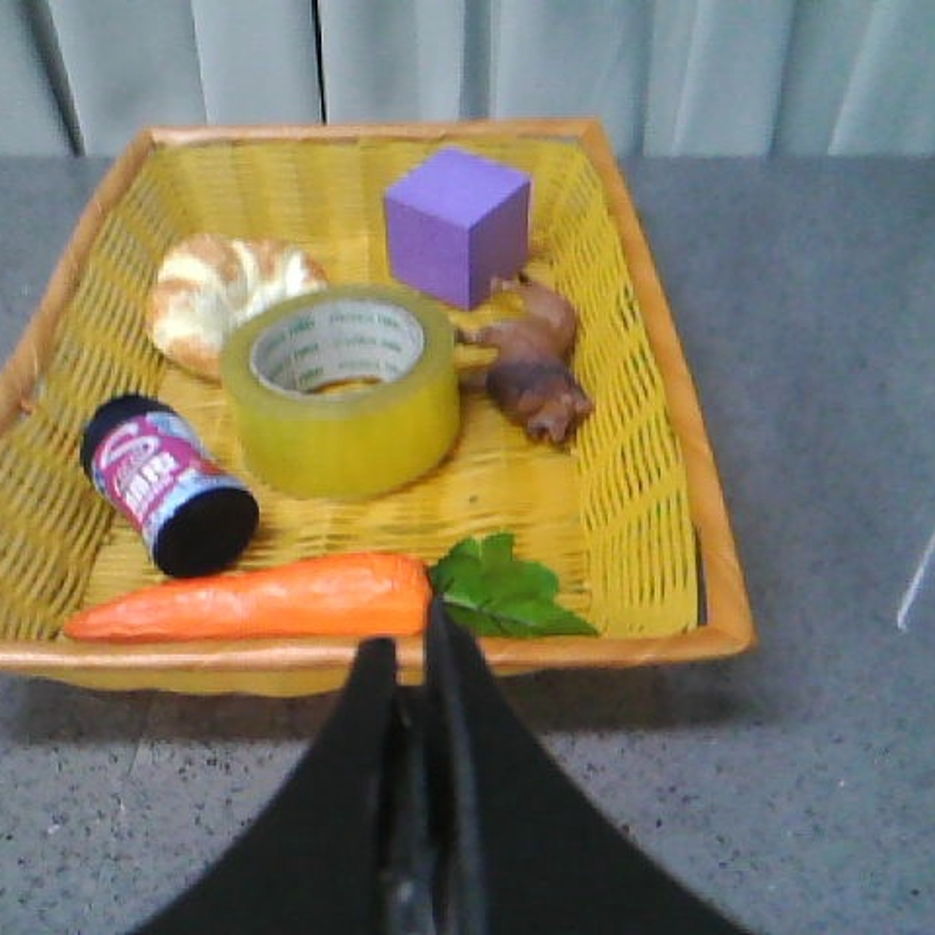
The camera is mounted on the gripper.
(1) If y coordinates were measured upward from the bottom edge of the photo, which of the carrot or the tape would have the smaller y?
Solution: the carrot
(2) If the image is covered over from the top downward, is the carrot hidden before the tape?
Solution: no
